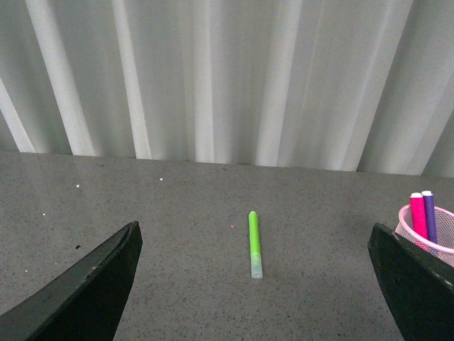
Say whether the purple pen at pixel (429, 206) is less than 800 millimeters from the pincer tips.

Yes

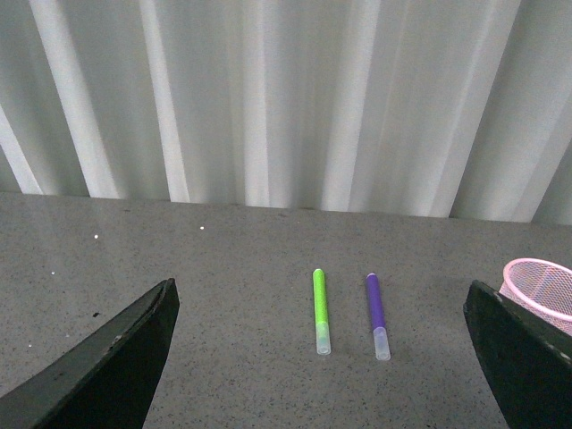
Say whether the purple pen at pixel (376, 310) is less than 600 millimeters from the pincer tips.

Yes

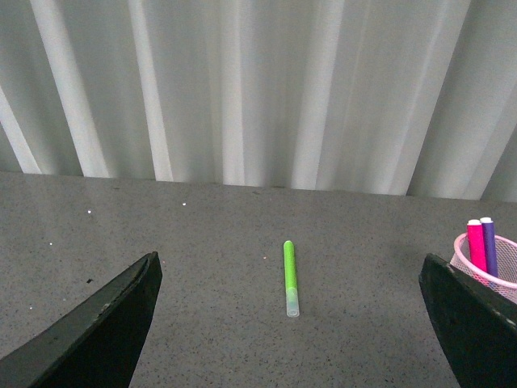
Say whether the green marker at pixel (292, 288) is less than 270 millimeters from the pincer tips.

No

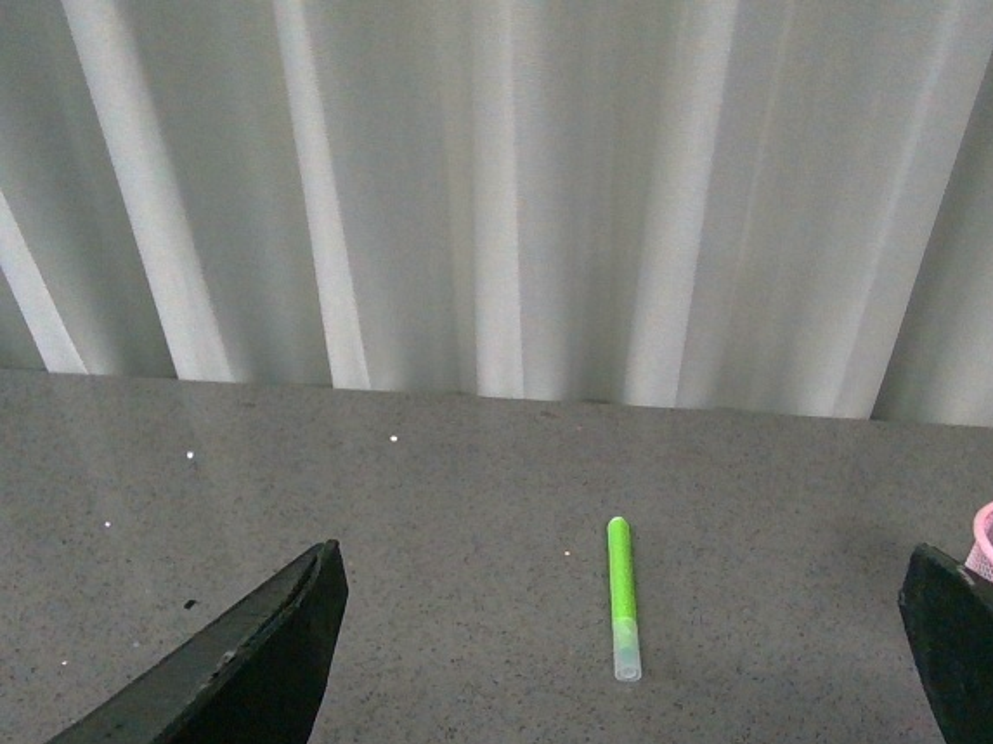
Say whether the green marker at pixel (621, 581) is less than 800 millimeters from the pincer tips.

Yes

